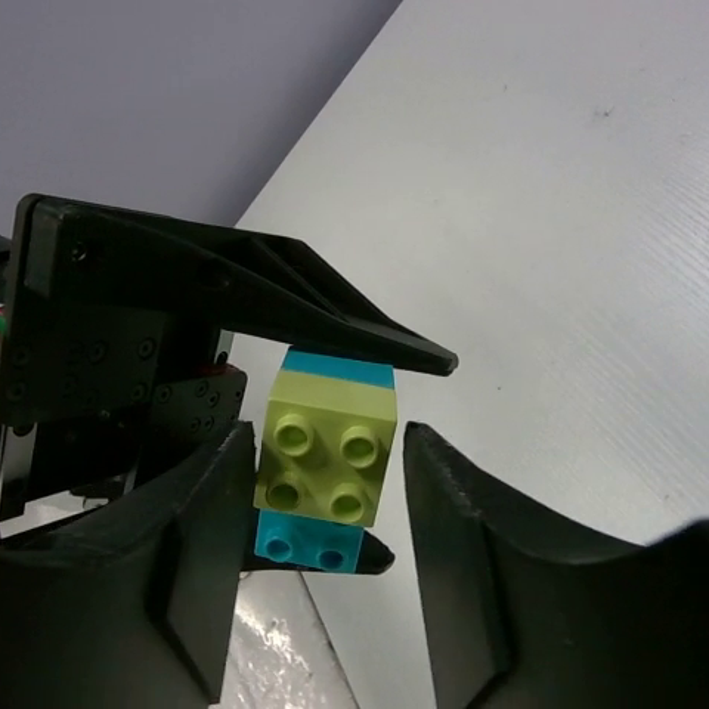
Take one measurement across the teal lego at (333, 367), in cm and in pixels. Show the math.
True size ≈ 3.1 cm
Endpoints: (284, 359), (394, 377)
Apparent size = √((394 − 284)² + (377 − 359)²) = 111 px
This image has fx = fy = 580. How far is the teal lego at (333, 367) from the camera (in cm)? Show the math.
Depth = focal length × true size ÷ apparent size = 580 × 3.1 ÷ 111 = 16.2 cm
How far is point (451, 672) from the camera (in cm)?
9.1
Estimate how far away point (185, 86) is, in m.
0.607
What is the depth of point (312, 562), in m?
0.170
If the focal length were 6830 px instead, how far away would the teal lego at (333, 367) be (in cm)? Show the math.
Depth = focal length × true size ÷ apparent size = 6830 × 3.1 ÷ 111 = 190.7 cm
